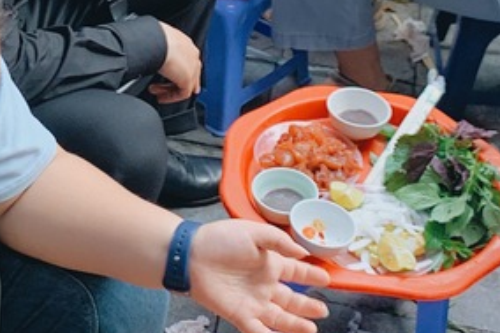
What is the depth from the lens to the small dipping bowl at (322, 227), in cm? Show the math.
Opposite edges: (289, 227), (355, 227)
Actual size parallel to the image plane: about 14.5 cm
Size in pixels = 355 - 289 = 66 px
Focal length: about 1110 px
Depth = focal length * actual size / size in pixels = 1110 * 14.5 / 66 = 243.9 cm
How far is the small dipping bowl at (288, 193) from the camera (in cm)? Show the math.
Opposite edges: (259, 214), (305, 174)
Actual size parallel to the image plane: about 14.0 cm
Size in pixels = sqrt((305 - 259)^2 + (214 - 174)^2) = 61 px
Depth = focal length * actual size / size in pixels = 1110 * 14.0 / 61 = 254.8 cm
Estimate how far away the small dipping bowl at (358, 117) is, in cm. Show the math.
Opposite edges: (326, 112), (392, 112)
Actual size parallel to the image plane: about 16.2 cm
Size in pixels = 392 - 326 = 66 px
Depth = focal length * actual size / size in pixels = 1110 * 16.2 / 66 = 272.5 cm
